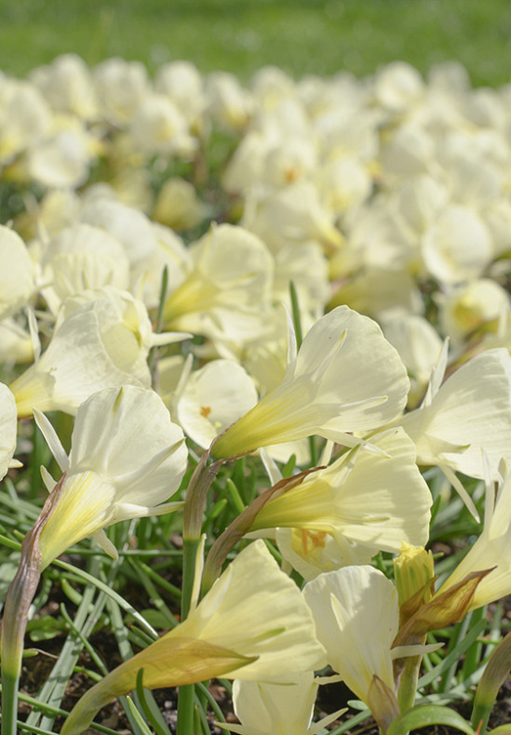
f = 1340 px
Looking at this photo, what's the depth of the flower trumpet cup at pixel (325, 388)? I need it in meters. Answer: 0.248m.
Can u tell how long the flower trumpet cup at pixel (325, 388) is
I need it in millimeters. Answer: 38mm.
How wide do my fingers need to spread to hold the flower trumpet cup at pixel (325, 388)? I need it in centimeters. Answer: 2.5cm.
